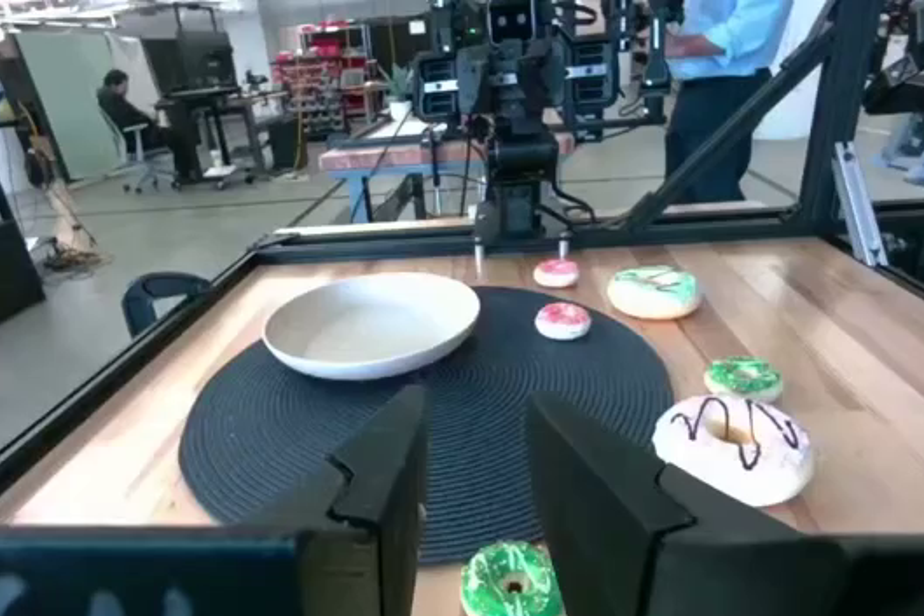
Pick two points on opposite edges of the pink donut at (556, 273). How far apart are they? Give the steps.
Physical size ≈ 4.8 cm
Opposite edges: (533, 273), (577, 273)
Size in pixels = 577 - 533 = 44 px
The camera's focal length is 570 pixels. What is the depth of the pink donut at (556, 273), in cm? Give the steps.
Depth = focal length * physical size / size in pixels = 570 * 4.8 / 44 = 62.2 cm
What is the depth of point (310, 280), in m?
0.722
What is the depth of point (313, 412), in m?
0.435
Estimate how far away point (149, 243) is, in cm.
399.4
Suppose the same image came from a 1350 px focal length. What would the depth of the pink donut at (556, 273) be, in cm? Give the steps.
Depth = focal length * physical size / size in pixels = 1350 * 4.8 / 44 = 147.3 cm
